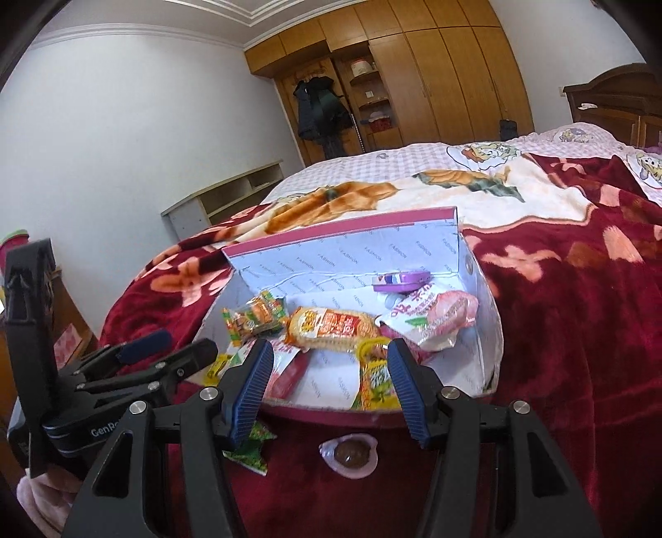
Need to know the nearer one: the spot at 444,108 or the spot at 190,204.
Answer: The spot at 190,204.
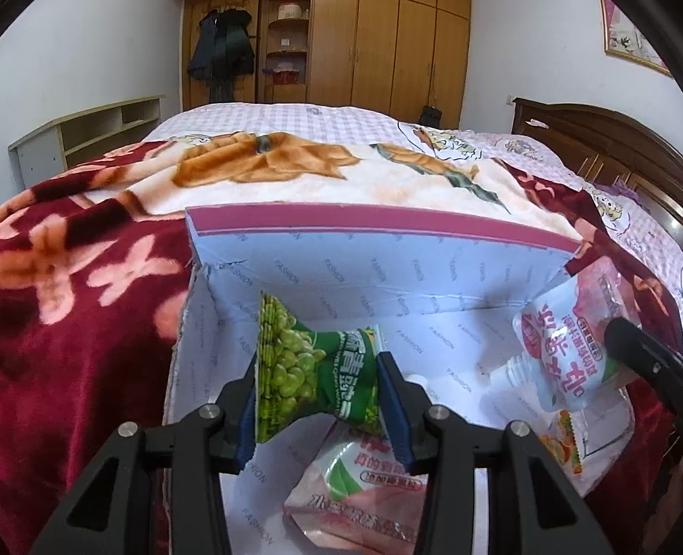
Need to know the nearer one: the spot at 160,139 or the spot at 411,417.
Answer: The spot at 411,417.
